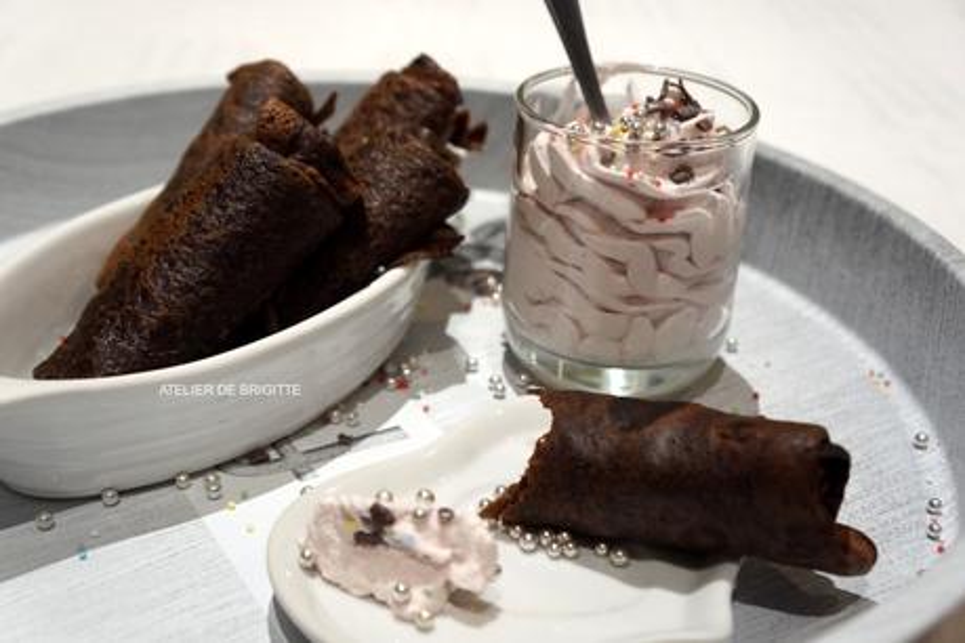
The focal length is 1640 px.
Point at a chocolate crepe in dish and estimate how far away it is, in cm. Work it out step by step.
Pixel: (688, 484)
Endpoints: (532, 459), (873, 543)
Size in pixels = sqrt((873 - 532)^2 + (543 - 459)^2) = 351 px
True size ≈ 8.2 cm
Depth = focal length * true size / size in pixels = 1640 * 8.2 / 351 = 38.3 cm
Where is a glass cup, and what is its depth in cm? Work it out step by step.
Pixel: (625, 227)
Endpoints: (600, 387), (654, 68)
Size in pixels = sqrt((654 - 600)^2 + (387 - 68)^2) = 324 px
True size ≈ 8.5 cm
Depth = focal length * true size / size in pixels = 1640 * 8.5 / 324 = 43.0 cm
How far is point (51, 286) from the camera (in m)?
0.447
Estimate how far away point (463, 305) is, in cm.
50.7
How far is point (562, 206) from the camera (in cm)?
42.7
